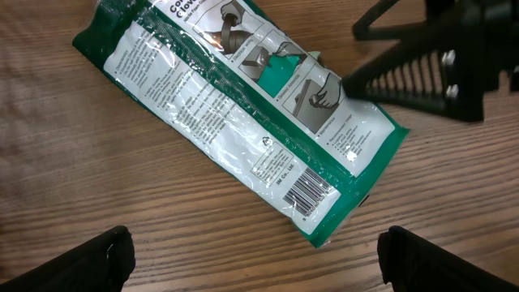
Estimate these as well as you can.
> Ignore everything else; how wide is the barcode?
Approx. 2.8 cm
> How far away does the package at pixel (197, 56) sit from the point where this was shot?
Approx. 21.3 cm
> Measure how far the barcode at pixel (310, 189) and the package at pixel (197, 56) are from each other.
Approx. 14.7 cm
